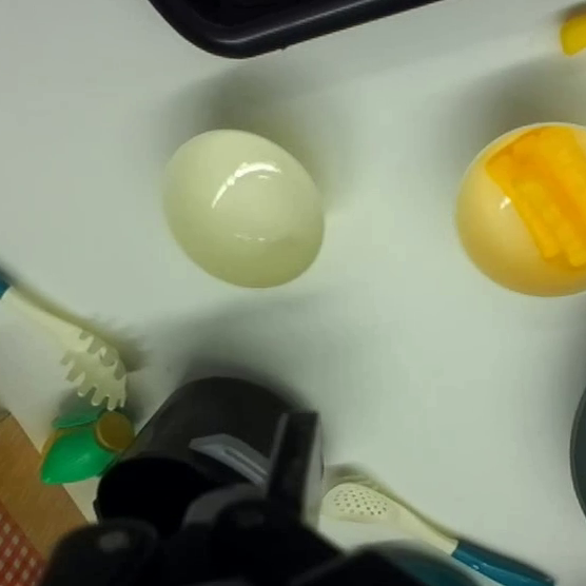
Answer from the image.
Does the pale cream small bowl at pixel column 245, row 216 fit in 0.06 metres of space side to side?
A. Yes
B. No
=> B
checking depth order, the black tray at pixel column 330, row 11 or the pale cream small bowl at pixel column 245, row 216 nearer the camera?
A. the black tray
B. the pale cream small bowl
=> A
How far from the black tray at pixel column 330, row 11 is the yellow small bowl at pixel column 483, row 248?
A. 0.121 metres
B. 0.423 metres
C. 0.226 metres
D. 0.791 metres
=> A
